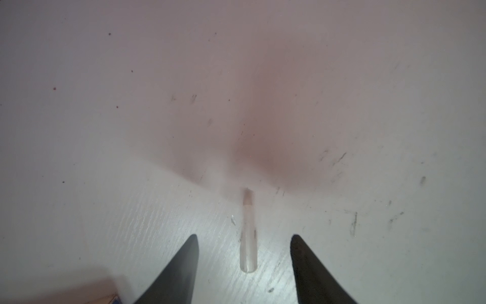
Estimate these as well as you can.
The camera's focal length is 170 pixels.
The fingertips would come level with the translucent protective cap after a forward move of 0.022 metres.
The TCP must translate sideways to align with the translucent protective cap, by 0.002 metres to the right.
